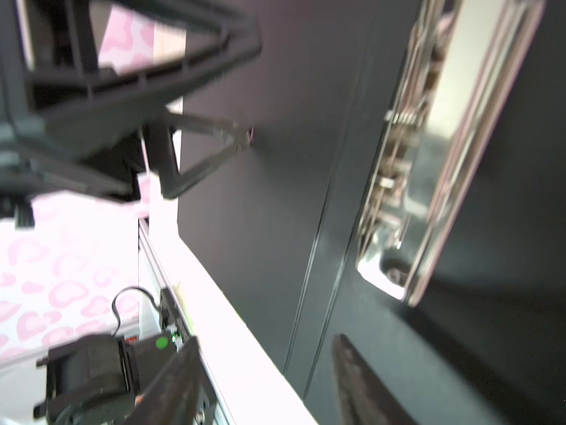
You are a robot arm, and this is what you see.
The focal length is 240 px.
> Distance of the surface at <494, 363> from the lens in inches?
It's roughly 3.5 in from the lens.
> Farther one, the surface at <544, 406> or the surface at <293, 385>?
The surface at <293, 385> is the farther one.
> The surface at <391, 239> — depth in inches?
4.3 in or so.
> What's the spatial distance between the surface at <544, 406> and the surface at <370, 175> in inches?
Looks like 3.5 in.
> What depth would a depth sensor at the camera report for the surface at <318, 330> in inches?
5.7 in.
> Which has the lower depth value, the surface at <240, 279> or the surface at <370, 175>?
The surface at <370, 175> is the nearer one.
